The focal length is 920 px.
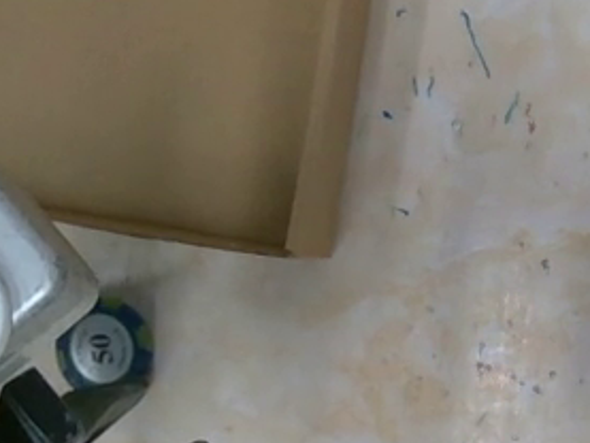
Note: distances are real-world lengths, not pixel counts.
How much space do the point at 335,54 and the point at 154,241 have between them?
0.107 m

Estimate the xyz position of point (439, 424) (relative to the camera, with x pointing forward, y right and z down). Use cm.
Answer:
(31.6, 5.1, 7.1)

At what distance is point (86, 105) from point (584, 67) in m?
0.189

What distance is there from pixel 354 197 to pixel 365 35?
0.184 ft

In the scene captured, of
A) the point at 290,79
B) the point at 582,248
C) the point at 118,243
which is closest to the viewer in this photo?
the point at 582,248

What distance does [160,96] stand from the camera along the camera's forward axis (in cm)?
36.4

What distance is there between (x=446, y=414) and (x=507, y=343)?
34mm

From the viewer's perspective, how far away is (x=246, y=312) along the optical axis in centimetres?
34.8

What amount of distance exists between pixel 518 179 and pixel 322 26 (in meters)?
0.090

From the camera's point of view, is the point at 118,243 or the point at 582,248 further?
the point at 118,243

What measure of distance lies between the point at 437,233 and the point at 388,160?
0.031m

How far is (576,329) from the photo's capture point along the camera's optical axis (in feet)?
0.981

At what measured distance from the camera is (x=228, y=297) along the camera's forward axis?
352mm

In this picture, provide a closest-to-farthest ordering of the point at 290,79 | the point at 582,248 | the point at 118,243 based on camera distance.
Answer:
the point at 582,248 → the point at 290,79 → the point at 118,243

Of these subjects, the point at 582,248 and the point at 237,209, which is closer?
the point at 582,248

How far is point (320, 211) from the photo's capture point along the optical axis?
1.048 feet

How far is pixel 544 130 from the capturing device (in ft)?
1.008

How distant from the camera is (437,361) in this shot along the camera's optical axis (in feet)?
1.043

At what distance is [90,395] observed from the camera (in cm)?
31.3

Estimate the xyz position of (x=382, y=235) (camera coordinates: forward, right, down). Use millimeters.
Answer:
(328, 32, 5)

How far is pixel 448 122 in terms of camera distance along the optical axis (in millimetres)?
321

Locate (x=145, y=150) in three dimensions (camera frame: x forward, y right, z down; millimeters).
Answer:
(366, -54, -26)
